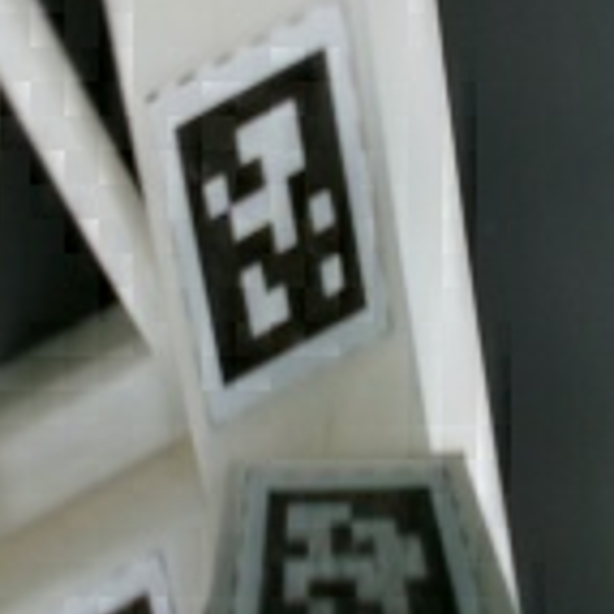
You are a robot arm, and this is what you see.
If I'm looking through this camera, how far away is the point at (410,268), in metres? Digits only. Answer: 0.167
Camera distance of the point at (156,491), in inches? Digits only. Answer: 3.9
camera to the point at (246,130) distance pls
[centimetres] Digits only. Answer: 8.9
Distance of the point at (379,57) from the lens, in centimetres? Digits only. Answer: 16.0
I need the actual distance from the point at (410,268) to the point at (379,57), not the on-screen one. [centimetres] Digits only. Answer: 3.0
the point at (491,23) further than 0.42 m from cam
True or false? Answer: False.
